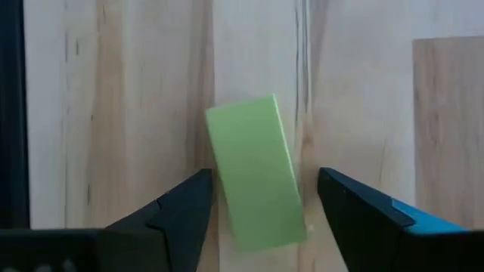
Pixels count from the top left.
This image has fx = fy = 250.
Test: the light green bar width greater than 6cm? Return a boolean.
false

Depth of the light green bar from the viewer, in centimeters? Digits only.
9.3

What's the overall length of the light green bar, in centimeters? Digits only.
5.7

